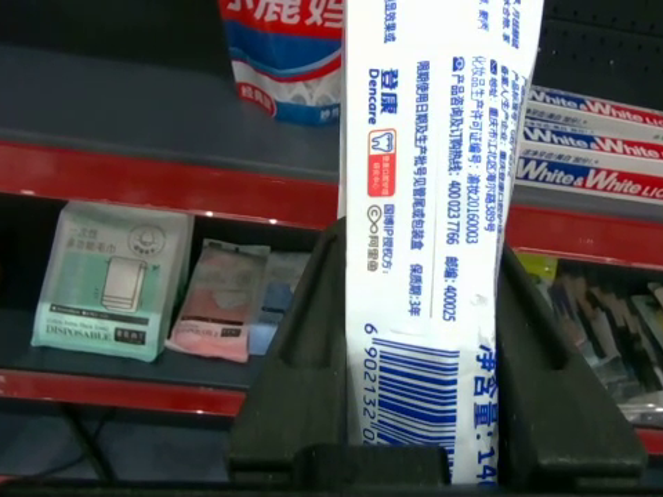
| proximity winner pixel (549, 231) vs pixel (109, 312) | Pixel (549, 231) |
| range to pixel (224, 303) | 29 inches |
| pixel (232, 398) to pixel (314, 93) depth separation | 11 inches |
| point-to-point distance pixel (242, 176)–pixel (265, 279) | 17 inches |
| lens-to-pixel (242, 176) distance | 14 inches |
| estimated depth of pixel (265, 279) | 30 inches |
